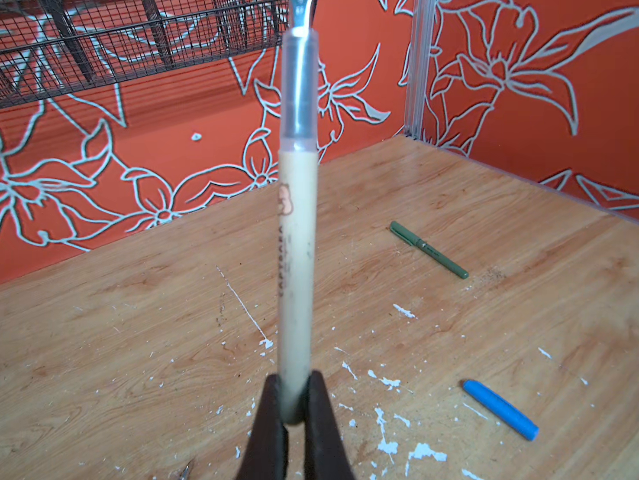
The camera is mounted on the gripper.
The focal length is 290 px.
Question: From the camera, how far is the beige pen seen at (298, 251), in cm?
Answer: Looks like 7.5 centimetres.

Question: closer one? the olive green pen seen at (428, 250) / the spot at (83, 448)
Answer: The spot at (83, 448) is closer to the camera.

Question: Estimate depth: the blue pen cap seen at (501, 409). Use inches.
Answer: Estimated at 11.4 inches.

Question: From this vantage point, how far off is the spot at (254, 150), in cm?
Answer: About 64.8 centimetres from the camera.

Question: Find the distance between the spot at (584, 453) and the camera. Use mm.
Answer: It's roughly 274 millimetres from the lens.

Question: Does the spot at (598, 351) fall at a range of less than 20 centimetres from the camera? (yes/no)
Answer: no

